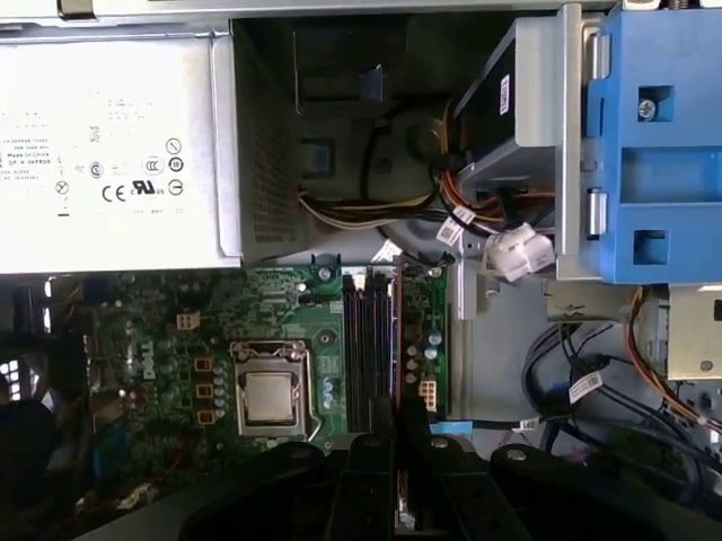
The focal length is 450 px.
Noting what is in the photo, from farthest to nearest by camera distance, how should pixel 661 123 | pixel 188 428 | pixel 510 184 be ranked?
pixel 188 428, pixel 510 184, pixel 661 123

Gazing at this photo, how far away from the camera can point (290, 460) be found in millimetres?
104

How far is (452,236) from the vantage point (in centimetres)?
26.8

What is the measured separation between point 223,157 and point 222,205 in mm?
16

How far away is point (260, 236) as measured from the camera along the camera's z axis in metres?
0.18

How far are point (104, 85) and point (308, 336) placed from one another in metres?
0.19

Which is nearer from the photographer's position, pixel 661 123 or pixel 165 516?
pixel 165 516

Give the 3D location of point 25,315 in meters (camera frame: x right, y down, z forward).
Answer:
(-0.182, 0.022, 0.239)

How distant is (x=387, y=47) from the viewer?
145 millimetres

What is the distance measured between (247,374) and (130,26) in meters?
0.21

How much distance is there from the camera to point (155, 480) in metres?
0.31

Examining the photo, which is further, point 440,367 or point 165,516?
point 440,367

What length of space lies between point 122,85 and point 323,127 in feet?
0.53

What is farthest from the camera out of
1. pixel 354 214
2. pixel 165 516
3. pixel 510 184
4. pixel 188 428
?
pixel 188 428

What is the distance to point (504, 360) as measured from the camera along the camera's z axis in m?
0.32

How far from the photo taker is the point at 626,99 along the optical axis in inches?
5.22

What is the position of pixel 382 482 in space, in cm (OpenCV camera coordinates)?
(0.4, 4.3, 9.2)

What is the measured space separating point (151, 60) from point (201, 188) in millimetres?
45

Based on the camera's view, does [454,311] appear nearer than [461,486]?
No

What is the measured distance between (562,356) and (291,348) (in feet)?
0.62

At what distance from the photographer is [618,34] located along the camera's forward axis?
5.21 inches

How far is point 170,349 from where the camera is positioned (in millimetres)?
302

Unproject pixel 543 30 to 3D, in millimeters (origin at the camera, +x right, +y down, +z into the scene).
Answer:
(58, -78, 140)
